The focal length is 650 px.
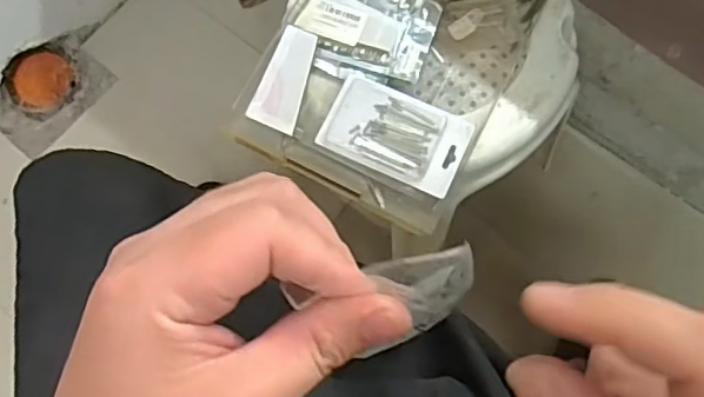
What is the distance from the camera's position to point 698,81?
1.09 metres

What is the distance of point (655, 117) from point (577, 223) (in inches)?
9.01

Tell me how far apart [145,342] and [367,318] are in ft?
0.24

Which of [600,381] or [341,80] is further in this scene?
[341,80]

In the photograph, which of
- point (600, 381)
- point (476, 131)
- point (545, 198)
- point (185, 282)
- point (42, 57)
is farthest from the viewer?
point (42, 57)

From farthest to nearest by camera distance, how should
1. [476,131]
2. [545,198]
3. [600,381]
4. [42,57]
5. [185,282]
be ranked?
[42,57], [545,198], [476,131], [600,381], [185,282]

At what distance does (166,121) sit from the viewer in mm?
1252

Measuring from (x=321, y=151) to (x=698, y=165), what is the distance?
0.75 m

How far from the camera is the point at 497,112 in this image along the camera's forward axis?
0.67m

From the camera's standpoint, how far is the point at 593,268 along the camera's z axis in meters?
1.09

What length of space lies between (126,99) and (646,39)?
944 millimetres

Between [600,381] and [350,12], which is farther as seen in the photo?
[350,12]

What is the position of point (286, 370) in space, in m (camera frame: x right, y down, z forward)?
(-0.022, 0.056, 0.222)

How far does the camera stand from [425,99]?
67.6cm

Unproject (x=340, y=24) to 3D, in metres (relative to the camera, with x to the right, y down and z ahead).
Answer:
(-0.012, -0.184, 0.676)

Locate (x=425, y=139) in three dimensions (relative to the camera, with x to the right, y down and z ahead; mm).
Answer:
(72, -59, 637)

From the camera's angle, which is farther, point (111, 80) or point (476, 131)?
point (111, 80)

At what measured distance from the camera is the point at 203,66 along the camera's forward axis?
124.1cm

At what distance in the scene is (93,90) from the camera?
120.6 cm

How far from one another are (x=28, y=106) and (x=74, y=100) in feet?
0.27

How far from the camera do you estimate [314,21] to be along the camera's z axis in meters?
0.68

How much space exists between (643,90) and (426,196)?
66.6cm

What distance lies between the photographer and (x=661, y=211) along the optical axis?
1.09 metres
